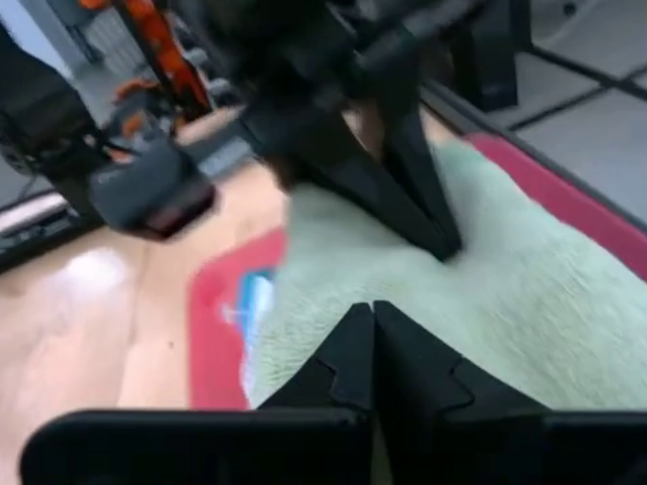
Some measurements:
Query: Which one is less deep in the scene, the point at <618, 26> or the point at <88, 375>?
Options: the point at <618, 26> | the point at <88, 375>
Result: the point at <88, 375>
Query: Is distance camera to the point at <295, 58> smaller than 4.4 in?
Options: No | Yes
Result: No
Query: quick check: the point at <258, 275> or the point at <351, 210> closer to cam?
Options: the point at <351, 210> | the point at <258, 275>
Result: the point at <351, 210>
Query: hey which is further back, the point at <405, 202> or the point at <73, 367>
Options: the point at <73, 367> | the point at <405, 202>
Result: the point at <73, 367>
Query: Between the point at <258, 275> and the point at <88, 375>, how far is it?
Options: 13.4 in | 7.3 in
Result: 7.3 in
